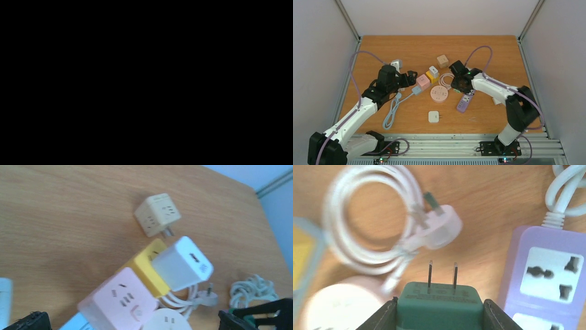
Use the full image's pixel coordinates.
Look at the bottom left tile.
lateral delta fingertips to the white adapter at x=182, y=263
(a) left by 0.053 m
(b) right by 0.053 m
(b)
Measured only along the gripper's pointing direction, how far away from the fingertips is the yellow cube at x=145, y=263?
(a) 0.141 m
(b) 0.272 m
(c) 0.073 m
(a)
How far is it, along the gripper's heading, from the fingertips to the white adapter at x=182, y=263?
(a) 0.012 m
(b) 0.053 m
(c) 0.113 m
(d) 0.025 m
(c)
Work out how far left or right the yellow cube at x=145, y=263 is from the claw.
Right by 0.015 m.
